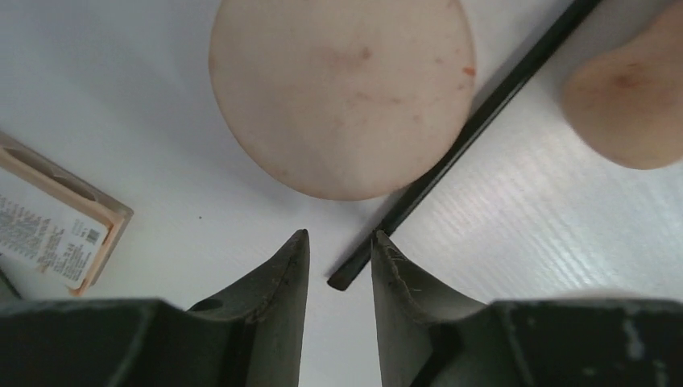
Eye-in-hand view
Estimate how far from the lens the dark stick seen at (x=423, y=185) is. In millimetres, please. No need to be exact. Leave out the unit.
142
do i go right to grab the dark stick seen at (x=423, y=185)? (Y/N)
Y.
